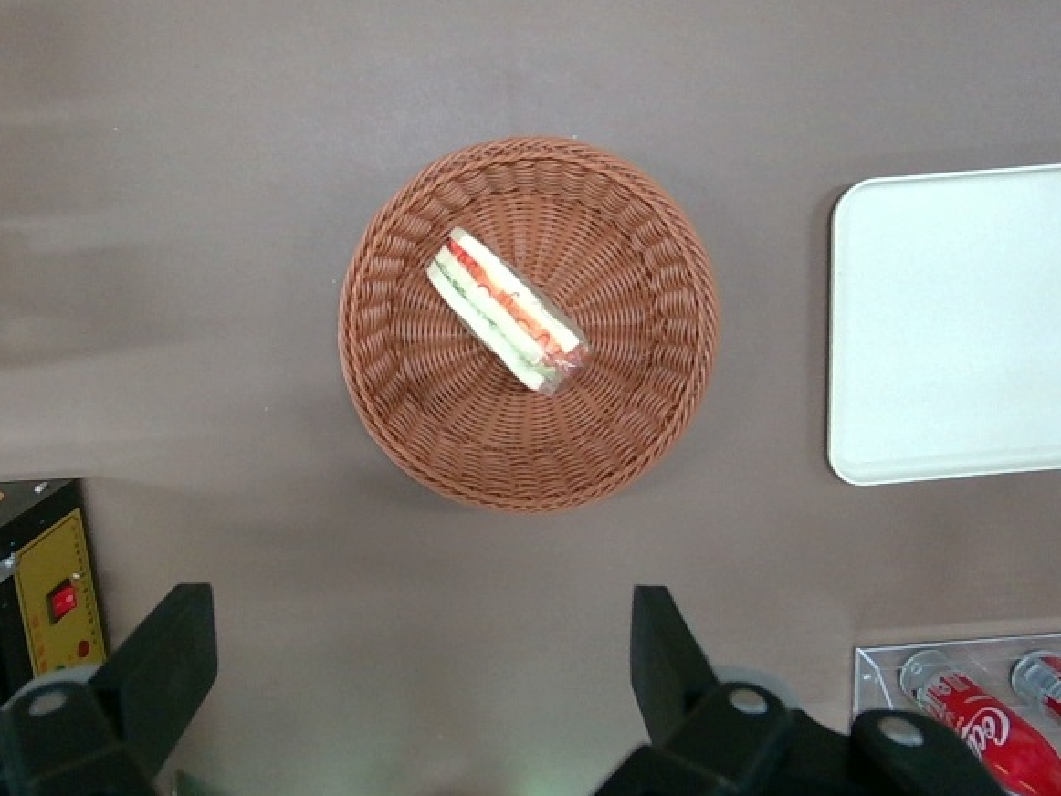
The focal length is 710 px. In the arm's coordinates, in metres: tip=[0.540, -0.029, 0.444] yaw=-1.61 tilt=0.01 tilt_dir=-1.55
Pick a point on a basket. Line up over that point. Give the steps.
Basket: pixel (406, 417)
Where the gripper would land: (457, 346)
Gap right in the image ≈ -0.044 m
Gap up in the image ≈ -0.056 m
Image right, in the arm's axes = (cos(yaw), sin(yaw)) = (cos(-1.61), sin(-1.61)) = (-0.039, -0.999)
Image up, in the arm's axes = (-sin(yaw), cos(yaw)) = (0.999, -0.039)
Move = gap right × image right + gap up × image up = -0.044 × (-0.039, -0.999) + (-0.056) × (0.999, -0.039) = (-0.054, 0.046) m
New position = tip + move = (0.540, -0.029) + (-0.054, 0.046) = (0.486, 0.017) m
Length of the move = √((-0.054)² + 0.046²) = 0.071 m
Lined up to begin with (within 0.02 m)? 0.071 ≥ 0.02, so no
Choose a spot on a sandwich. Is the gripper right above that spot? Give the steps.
Sandwich: pixel (503, 314)
Where the gripper would land: (457, 346)
Gap right in the image ≈ 0.034 m
Gap up in the image ≈ 0.033 m
Image right, in the arm's axes = (cos(yaw), sin(yaw)) = (cos(-1.61), sin(-1.61)) = (-0.039, -0.999)
Image up, in the arm's axes = (-sin(yaw), cos(yaw)) = (0.999, -0.039)
Move = gap right × image right + gap up × image up = 0.034 × (-0.039, -0.999) + 0.033 × (0.999, -0.039) = (0.032, -0.035) m
New position = tip + move = (0.540, -0.029) + (0.032, -0.035) = (0.572, -0.064) m
Length of the move = √(0.032² + (-0.035)²) = 0.047 m
Lined up (within 0.02 m)? 0.047 ≥ 0.02, so no
